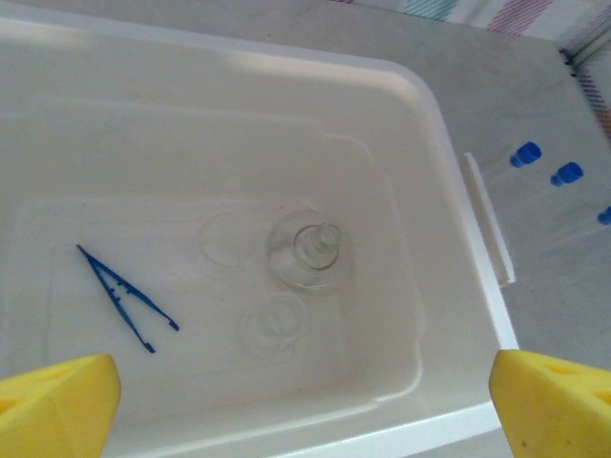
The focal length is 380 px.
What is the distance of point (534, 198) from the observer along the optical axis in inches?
20.59

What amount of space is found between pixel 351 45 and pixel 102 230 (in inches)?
16.08

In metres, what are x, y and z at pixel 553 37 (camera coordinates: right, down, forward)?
(0.483, -0.368, 0.708)

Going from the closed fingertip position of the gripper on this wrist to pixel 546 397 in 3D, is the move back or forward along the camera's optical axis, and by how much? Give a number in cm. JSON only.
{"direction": "back", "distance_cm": 2.0}

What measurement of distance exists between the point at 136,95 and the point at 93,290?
164 millimetres

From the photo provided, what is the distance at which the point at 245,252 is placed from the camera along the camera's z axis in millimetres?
357

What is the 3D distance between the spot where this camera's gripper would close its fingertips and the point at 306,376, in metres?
0.260

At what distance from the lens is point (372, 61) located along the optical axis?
262 millimetres

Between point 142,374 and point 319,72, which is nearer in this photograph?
point 319,72

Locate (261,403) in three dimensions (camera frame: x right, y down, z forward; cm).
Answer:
(-3.3, 14.6, 31.4)

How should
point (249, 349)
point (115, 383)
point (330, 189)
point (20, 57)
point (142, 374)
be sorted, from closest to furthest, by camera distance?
1. point (115, 383)
2. point (20, 57)
3. point (142, 374)
4. point (249, 349)
5. point (330, 189)

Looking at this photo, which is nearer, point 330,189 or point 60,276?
point 60,276

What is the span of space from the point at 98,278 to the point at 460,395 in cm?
27.9

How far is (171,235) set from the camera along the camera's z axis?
340mm

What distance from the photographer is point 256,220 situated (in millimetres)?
373

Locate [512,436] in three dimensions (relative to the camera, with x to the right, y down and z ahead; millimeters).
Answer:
(49, 47, 85)

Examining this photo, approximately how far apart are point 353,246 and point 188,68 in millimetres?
196

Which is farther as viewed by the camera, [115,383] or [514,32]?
[514,32]

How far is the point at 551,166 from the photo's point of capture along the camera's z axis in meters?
0.564

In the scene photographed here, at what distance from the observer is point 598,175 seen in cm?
59.5

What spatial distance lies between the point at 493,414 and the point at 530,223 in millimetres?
393

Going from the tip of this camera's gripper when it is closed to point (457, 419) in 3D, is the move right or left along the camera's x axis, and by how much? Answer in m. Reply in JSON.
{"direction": "right", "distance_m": 0.076}

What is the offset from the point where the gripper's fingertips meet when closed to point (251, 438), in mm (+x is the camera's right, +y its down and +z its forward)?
(-26, 72, 98)

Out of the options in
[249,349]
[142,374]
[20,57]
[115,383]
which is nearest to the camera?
[115,383]

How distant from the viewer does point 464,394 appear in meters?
0.210

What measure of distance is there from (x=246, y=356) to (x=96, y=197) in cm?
19.3

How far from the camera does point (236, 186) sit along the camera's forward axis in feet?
1.190
